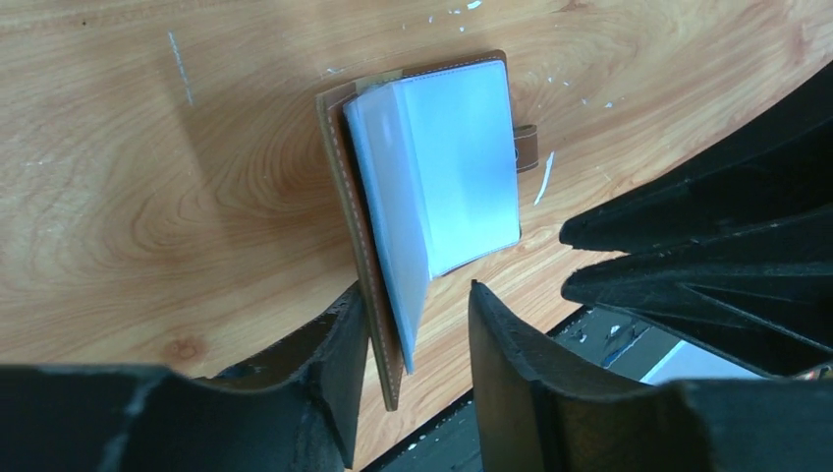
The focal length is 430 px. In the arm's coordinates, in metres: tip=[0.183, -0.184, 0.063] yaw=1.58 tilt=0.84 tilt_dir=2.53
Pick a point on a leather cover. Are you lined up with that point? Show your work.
Leather cover: pixel (331, 100)
Where the gripper would land if it went straight down: (411, 285)
Offset right in the image ≈ -0.033 m
Offset up in the image ≈ 0.061 m
Image right, in the arm's axes = (cos(yaw), sin(yaw)) = (cos(1.58), sin(1.58)) = (-0.009, 1.000)
Image up, in the arm's axes = (-sin(yaw), cos(yaw)) = (-1.000, -0.009)
Move = offset right * image right + offset up * image up = -0.033 * (-0.009, 1.000) + 0.061 * (-1.000, -0.009) = (-0.061, -0.034) m
Target = tip + move = (0.183, -0.184) + (-0.061, -0.034) = (0.122, -0.218) m
Distance to move = sqrt((-0.061)^2 + (-0.034)^2) = 0.070 m
Lined up (within 0.02 m)? 0.070 >= 0.02, so no
